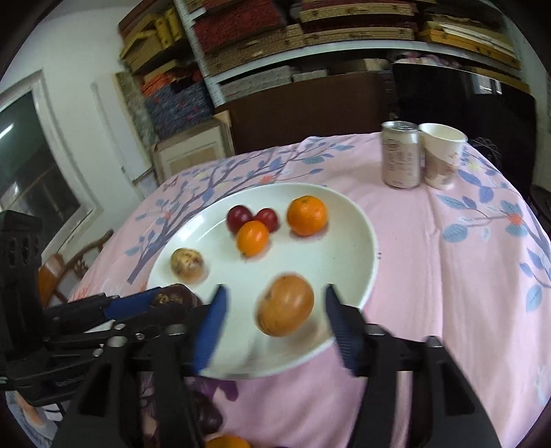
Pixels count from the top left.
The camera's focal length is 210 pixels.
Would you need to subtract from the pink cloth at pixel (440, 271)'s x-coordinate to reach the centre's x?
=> yes
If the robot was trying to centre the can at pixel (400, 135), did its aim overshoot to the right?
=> no
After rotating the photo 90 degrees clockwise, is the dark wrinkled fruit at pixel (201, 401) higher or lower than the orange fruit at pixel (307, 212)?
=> higher
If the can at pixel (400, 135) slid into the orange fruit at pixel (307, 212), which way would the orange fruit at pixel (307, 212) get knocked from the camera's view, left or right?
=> left
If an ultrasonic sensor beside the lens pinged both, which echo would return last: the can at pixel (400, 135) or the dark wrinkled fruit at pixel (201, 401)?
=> the can
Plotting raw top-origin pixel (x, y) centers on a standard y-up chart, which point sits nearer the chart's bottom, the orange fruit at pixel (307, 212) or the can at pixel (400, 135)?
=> the can
